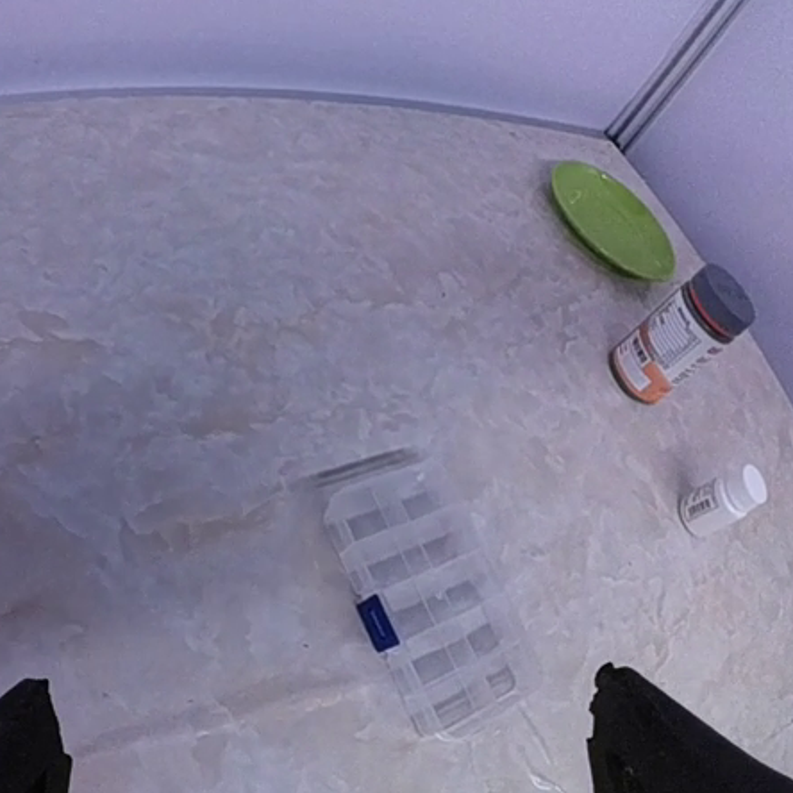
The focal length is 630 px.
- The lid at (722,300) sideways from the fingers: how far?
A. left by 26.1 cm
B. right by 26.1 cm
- B.
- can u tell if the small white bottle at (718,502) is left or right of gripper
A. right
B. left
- A.
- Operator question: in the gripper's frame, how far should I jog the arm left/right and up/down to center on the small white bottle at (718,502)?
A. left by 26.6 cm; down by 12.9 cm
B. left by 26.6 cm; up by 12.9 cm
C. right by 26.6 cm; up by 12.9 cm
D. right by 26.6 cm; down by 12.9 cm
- D.
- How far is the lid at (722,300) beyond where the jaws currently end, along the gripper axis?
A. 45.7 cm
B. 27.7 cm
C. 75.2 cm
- B.
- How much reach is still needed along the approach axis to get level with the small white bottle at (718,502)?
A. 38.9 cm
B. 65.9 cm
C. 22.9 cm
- C.
